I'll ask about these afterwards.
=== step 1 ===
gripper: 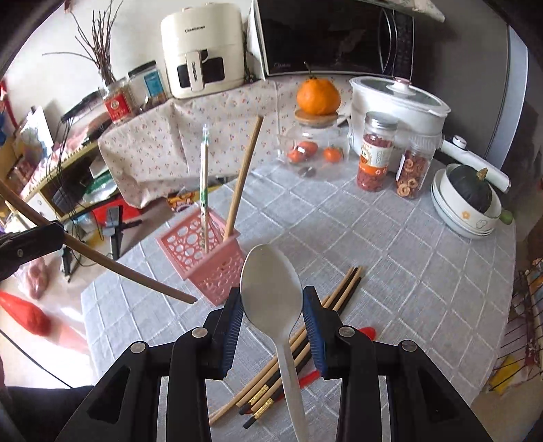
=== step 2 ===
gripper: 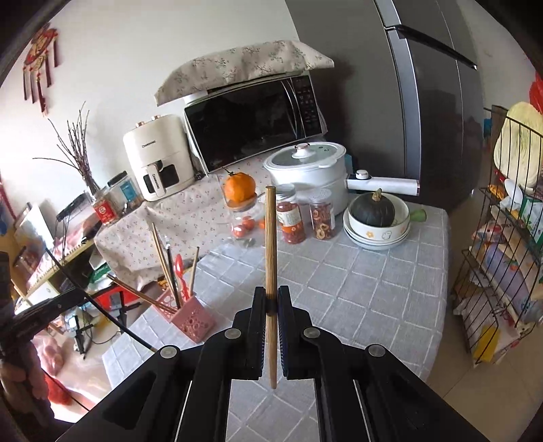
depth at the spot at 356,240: 0.450 m
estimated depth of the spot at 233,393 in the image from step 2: 0.281 m
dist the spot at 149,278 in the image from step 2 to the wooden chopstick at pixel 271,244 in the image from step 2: 0.855 m
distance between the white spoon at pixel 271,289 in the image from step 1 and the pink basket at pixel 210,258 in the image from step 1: 0.110 m
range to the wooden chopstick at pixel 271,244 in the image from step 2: 0.119 m
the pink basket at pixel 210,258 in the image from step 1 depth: 0.206 m
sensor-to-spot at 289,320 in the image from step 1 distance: 0.110 m
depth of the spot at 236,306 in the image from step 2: 0.433 m
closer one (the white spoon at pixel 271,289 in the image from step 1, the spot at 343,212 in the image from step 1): the white spoon at pixel 271,289 in the image from step 1
